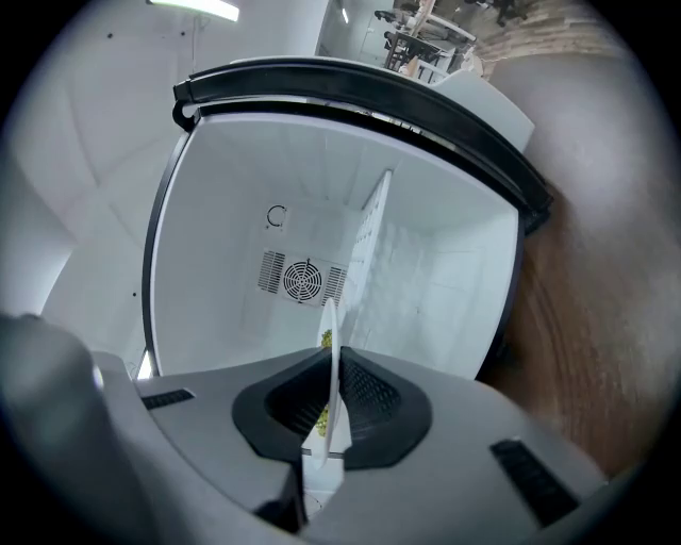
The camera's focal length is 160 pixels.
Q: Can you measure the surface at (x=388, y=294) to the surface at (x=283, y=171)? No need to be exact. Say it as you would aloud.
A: thirty-one centimetres
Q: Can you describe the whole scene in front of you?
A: I'm facing an open, white-lined compartment that looks like a small fridge, with a round fan grille, slotted vents and a white divider inside. My gripper is in the foreground, holding a thin white item. Around the compartment there are pale surfaces, a brown surface to the right, and part of a room with a wood-look floor at the top.
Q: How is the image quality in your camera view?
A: The middle of the view is fairly clear, but the edges are blurry, dark and strongly curved by the wide-angle lens.
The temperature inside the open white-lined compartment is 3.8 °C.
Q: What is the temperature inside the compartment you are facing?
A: 3.8 °C
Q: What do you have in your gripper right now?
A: A thin white object, seen edge-on
